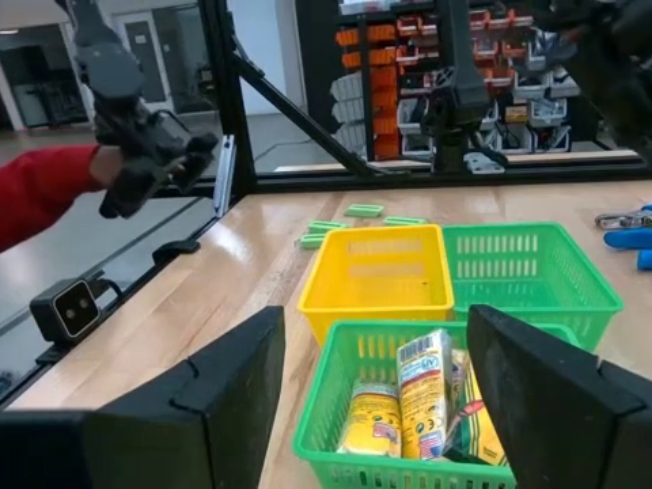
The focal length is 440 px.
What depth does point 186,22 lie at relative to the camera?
4.14 meters

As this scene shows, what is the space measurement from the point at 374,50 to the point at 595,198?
198.5 cm

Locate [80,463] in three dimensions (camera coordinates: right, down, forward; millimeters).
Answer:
(-20, 18, 36)

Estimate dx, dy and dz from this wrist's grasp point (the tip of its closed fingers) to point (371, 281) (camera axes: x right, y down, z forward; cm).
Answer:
(3.6, 1.9, 34.6)

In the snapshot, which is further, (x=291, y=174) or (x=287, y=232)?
(x=291, y=174)

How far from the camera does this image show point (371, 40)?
91.42 inches

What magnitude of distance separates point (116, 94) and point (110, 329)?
0.23 metres

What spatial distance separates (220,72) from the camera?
28.27 inches

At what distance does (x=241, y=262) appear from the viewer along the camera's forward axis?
546 millimetres

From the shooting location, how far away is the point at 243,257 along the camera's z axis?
55.8 cm

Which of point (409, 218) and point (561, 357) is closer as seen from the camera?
point (561, 357)

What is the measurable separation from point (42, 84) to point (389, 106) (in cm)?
381.3

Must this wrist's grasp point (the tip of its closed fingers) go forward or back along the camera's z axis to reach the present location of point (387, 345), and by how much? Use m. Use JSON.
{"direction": "forward", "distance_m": 0.194}

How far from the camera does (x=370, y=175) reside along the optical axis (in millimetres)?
758

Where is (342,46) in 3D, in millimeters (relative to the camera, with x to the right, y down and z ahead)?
(92, -1064, 2378)

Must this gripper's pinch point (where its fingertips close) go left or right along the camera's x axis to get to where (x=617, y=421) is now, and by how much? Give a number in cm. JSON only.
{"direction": "right", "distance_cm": 2.7}

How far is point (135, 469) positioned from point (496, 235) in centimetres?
42.5

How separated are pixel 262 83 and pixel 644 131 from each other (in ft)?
1.75

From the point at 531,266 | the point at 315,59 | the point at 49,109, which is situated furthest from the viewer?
the point at 49,109

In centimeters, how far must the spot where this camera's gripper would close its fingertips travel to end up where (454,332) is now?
19.6

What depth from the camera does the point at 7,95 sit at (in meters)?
4.34

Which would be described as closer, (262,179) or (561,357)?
(561,357)

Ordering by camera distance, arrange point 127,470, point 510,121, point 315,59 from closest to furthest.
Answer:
point 127,470 < point 510,121 < point 315,59

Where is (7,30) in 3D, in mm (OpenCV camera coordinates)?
(-3020, -2031, 4189)

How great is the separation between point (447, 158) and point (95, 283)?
535 mm

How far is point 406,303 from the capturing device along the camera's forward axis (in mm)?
419

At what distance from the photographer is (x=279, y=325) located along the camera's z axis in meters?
0.10
